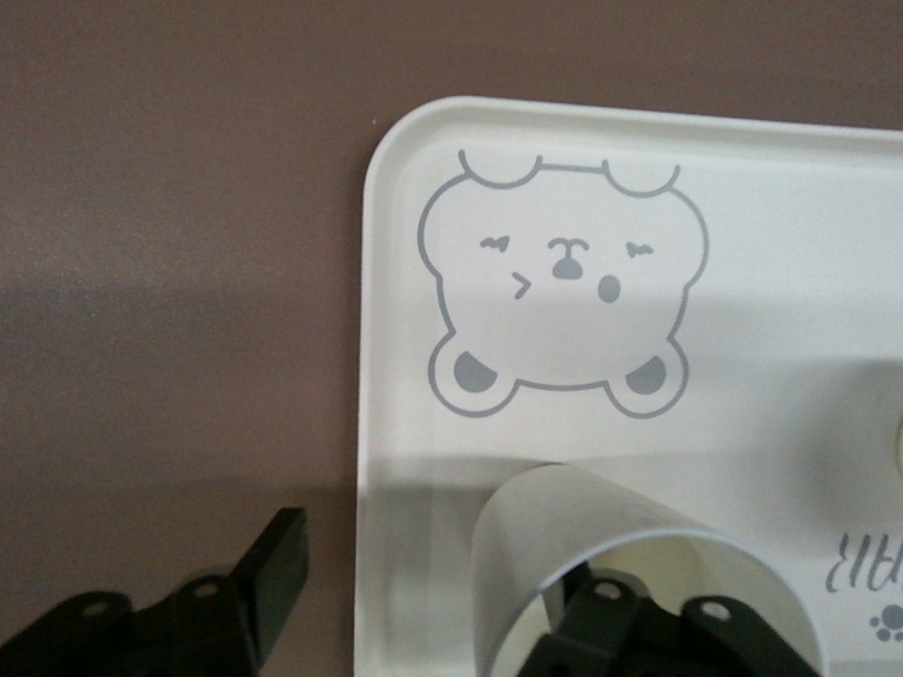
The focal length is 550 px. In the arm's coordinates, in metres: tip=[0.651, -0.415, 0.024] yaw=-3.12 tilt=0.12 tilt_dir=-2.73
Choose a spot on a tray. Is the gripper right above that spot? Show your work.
Tray: pixel (646, 299)
Where the gripper would land: (418, 520)
Error right in the image ≈ 0.083 m
Error up in the image ≈ 0.075 m
Image right, in the arm's axes = (cos(yaw), sin(yaw)) = (cos(-3.12), sin(-3.12)) = (-1.000, -0.022)
Image up, in the arm's axes = (-sin(yaw), cos(yaw)) = (0.022, -1.000)
Move = error right · image right + error up · image up = 0.083 · (-1.000, -0.022) + 0.075 · (0.022, -1.000) = (-0.081, -0.077) m
Goal = tip + move = (0.651, -0.415) + (-0.081, -0.077) = (0.570, -0.492) m
Distance to move = √((-0.081)² + (-0.077)²) = 0.112 m
Lined up (within 0.02 m)? 0.112 ≥ 0.02, so no
